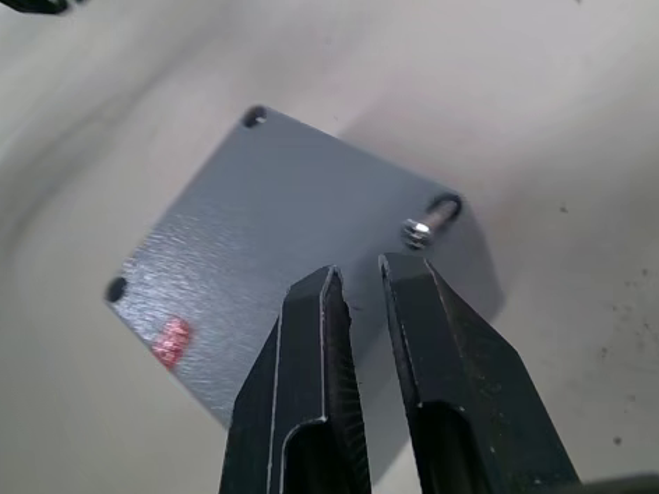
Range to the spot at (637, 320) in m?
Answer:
I'd estimate 0.149 meters.
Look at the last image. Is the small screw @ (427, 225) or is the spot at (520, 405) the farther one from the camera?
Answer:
The small screw @ (427, 225), I'd say.
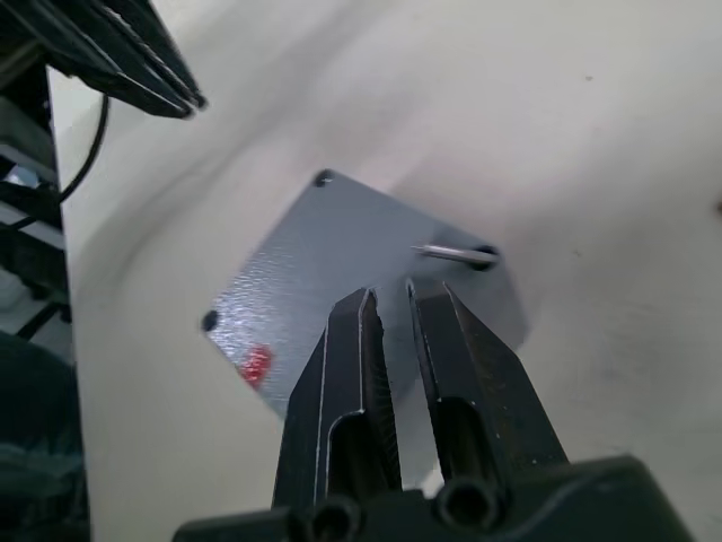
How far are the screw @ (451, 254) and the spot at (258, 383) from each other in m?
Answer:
Looks like 0.070 meters.
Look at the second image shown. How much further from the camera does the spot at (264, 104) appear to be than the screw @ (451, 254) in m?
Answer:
Estimated 0.184 meters.
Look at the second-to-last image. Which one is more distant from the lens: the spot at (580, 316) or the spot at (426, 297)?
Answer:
Probably the spot at (580, 316).
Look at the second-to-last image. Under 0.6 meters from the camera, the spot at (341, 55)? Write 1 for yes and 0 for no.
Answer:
1
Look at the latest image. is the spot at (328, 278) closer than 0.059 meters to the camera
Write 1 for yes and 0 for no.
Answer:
0
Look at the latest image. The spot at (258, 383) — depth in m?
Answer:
Estimated at 0.134 meters.
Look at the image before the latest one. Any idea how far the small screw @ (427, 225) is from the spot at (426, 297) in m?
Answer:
~0.039 meters
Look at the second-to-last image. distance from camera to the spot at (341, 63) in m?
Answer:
About 0.237 meters from the camera.
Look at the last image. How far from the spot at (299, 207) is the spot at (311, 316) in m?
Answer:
Roughly 0.039 meters.
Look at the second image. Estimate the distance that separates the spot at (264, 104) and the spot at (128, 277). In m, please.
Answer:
Somewhere around 0.141 meters.
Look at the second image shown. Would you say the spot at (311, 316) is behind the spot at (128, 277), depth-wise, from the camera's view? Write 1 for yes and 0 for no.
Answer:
0
